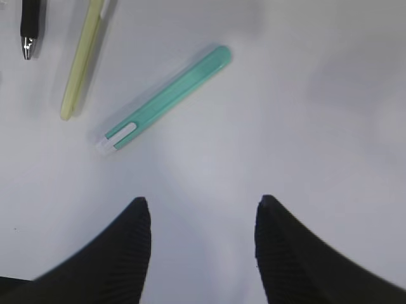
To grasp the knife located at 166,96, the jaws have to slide left.
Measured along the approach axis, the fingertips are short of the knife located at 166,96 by 0.14m.
